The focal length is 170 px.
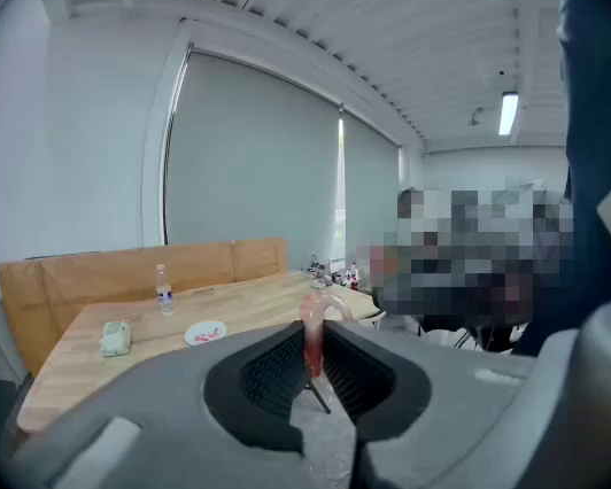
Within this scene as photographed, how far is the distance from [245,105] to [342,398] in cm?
180.9

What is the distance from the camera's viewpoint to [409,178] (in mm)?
3072

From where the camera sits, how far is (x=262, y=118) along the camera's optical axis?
1338mm

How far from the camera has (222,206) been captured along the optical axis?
1264 mm

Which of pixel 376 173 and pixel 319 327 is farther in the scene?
pixel 376 173

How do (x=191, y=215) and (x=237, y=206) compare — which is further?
(x=237, y=206)

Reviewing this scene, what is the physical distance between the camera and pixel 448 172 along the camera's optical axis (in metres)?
3.071

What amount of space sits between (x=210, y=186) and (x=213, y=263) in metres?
0.580

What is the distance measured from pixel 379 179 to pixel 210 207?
2.569 m

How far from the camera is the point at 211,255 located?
104.0 centimetres

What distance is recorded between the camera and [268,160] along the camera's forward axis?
1.450 m

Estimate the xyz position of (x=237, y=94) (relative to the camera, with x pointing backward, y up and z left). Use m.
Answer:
(-1.150, 1.270, 0.607)

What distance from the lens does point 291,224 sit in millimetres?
1707

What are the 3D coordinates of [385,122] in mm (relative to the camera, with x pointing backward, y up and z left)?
(-2350, 2061, -1316)

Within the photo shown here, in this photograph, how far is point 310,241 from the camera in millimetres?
1900

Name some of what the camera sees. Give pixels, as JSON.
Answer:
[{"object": "pink shrimp", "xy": [318, 312]}]

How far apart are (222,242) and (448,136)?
462.5 centimetres

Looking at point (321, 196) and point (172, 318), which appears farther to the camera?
point (321, 196)
